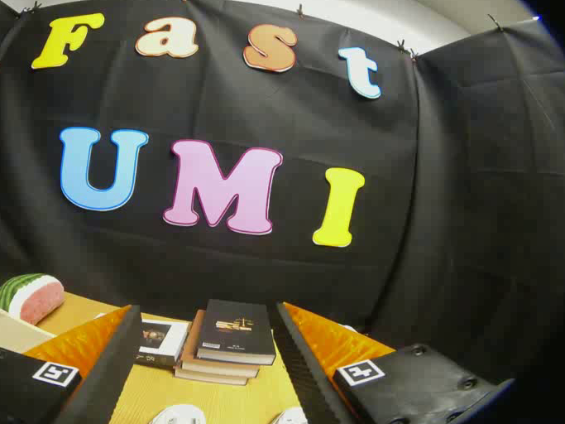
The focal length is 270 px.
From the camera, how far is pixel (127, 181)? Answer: about 30.7 in
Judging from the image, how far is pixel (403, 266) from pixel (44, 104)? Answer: about 64.8 in
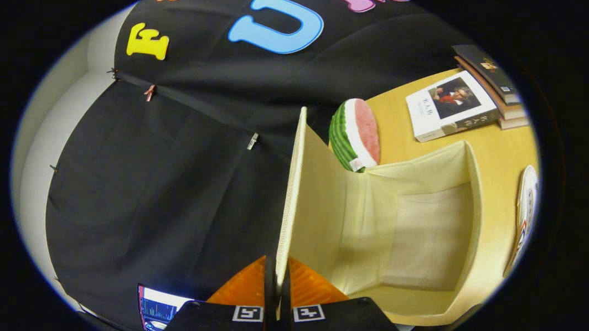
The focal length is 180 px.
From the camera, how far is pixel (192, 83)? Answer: about 31.0 in
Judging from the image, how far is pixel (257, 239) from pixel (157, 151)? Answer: about 30.5 in
